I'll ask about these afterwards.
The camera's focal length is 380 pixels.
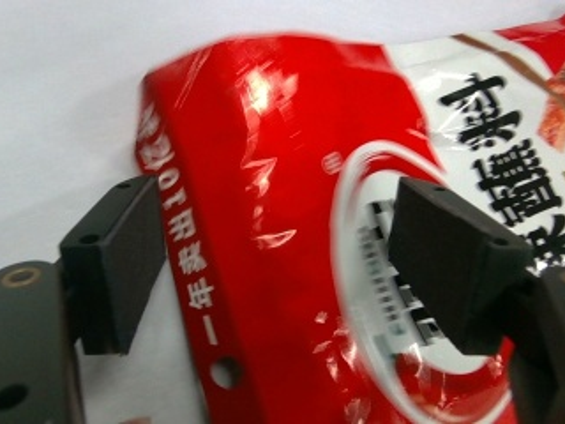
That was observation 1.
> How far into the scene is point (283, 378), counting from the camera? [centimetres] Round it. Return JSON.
{"result_cm": 9}
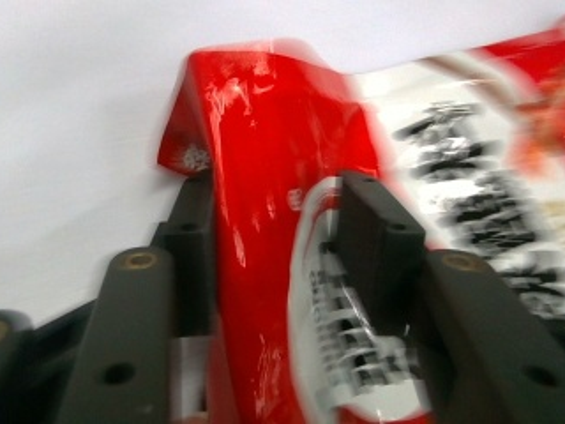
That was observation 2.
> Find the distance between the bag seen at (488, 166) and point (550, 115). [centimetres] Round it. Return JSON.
{"result_cm": 3}
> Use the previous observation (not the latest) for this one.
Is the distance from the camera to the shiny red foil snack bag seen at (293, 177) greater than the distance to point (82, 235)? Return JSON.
{"result": true}
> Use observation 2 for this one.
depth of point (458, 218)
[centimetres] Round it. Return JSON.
{"result_cm": 12}
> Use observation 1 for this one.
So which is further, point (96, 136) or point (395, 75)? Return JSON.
{"result": "point (395, 75)"}
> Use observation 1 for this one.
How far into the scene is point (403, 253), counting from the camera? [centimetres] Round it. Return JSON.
{"result_cm": 10}
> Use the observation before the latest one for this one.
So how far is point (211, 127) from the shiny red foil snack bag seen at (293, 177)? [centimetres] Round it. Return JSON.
{"result_cm": 3}
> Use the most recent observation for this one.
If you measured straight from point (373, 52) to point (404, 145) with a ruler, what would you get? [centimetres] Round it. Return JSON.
{"result_cm": 4}
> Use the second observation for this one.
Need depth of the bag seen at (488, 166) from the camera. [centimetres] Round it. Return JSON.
{"result_cm": 13}
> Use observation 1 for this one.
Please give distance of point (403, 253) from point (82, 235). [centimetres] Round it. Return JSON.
{"result_cm": 8}
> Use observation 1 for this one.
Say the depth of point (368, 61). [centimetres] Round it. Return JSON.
{"result_cm": 13}
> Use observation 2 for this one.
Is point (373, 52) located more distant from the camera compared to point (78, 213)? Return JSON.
{"result": true}
